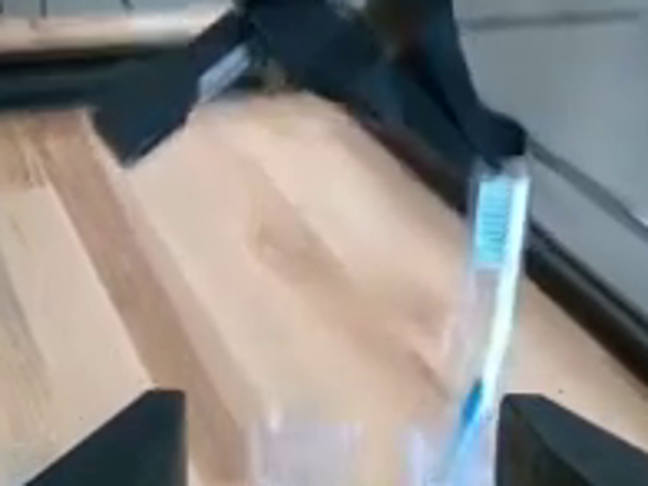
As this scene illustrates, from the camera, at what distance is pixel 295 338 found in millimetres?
528

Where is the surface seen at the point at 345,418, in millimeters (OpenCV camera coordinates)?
(9, 78, 479)

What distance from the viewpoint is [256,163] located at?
68.6 centimetres

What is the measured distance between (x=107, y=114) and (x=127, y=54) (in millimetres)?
488

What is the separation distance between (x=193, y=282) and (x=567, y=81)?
301.6cm

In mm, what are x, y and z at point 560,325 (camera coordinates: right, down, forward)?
(121, 43, 569)

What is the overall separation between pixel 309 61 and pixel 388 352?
9.02 inches

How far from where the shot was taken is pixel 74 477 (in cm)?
8.2

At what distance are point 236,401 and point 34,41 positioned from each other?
412 mm

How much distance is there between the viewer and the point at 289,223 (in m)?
0.627

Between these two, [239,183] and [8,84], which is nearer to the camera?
[239,183]

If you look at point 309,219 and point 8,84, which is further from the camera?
point 8,84

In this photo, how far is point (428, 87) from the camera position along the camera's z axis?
350 millimetres

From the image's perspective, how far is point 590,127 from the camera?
3126mm

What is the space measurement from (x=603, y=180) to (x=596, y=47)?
1.033 metres

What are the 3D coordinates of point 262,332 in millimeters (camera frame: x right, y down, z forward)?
(-31, 44, 527)

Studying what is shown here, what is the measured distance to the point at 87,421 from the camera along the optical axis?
1.485 ft

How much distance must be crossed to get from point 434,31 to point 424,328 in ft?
0.773

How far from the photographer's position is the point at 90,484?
81 millimetres

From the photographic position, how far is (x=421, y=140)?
35.2 centimetres
